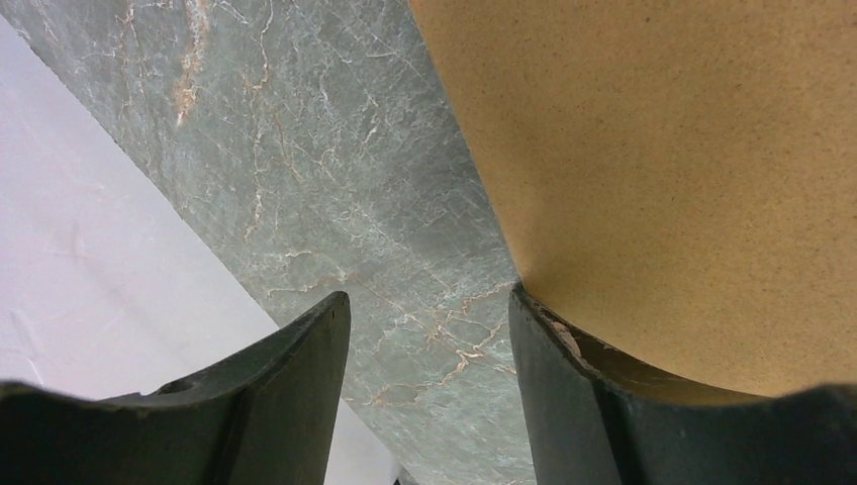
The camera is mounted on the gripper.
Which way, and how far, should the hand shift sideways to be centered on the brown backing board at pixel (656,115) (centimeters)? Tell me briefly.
Should be 4.5 cm to the right.
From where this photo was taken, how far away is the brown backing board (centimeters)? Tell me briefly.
8.5 cm from the camera.
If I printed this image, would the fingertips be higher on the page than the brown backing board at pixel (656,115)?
No.
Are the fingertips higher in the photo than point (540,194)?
No.
